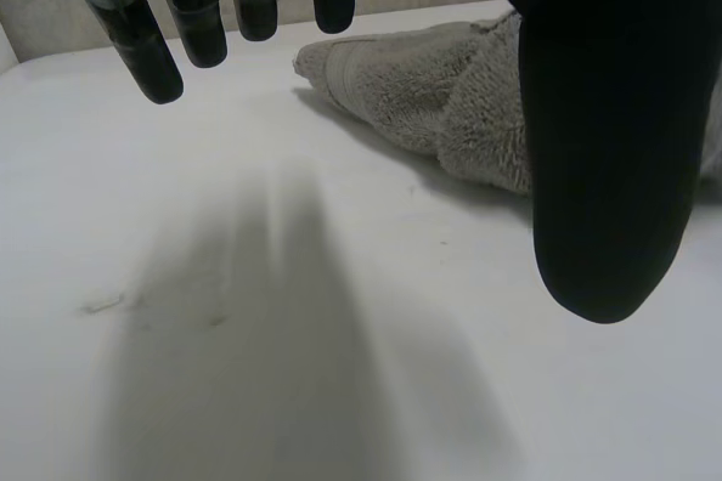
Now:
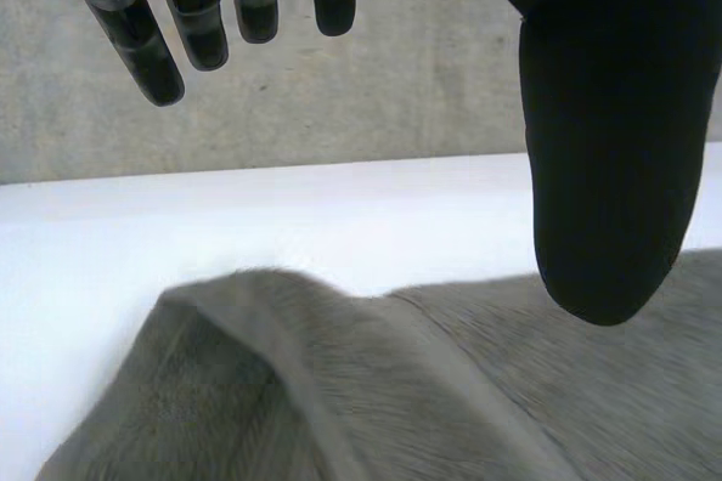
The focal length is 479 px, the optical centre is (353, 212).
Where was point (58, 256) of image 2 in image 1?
[118, 94]
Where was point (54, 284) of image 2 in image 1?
[121, 109]
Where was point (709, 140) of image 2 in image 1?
out of view
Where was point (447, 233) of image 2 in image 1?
hidden
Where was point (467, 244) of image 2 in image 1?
hidden
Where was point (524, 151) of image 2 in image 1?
out of view
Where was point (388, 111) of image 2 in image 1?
out of view
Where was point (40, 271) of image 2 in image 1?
[108, 102]
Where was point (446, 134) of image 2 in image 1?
out of view
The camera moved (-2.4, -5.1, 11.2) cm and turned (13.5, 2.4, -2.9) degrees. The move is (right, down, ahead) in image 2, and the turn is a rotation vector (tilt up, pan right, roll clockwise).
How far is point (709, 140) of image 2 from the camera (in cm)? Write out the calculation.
Same point in image 1: out of view, so can't triangulate
Depth by eye ≈ 72.4 cm
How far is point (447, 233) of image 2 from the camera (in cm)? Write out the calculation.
Same point in image 1: hidden, so can't triangulate
Depth by eye ≈ 37.9 cm
